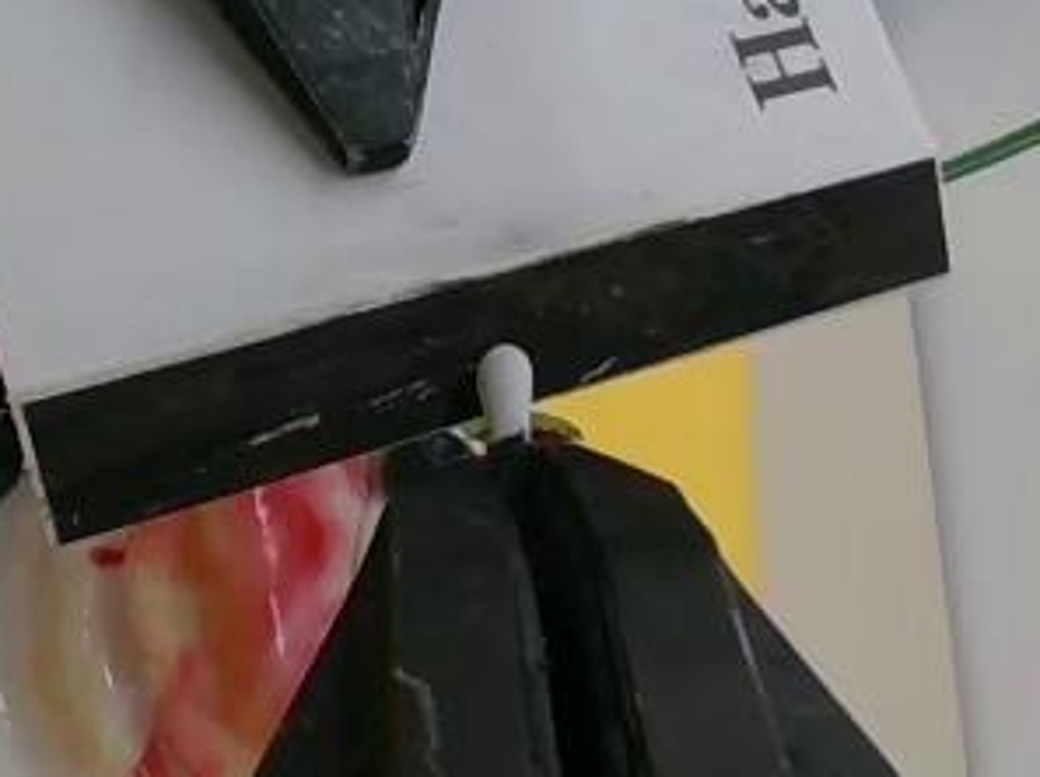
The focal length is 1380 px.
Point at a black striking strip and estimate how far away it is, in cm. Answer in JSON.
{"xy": [159, 442], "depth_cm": 10.8}
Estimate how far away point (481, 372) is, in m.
0.114
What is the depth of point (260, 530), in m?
0.211
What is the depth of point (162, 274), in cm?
10.7
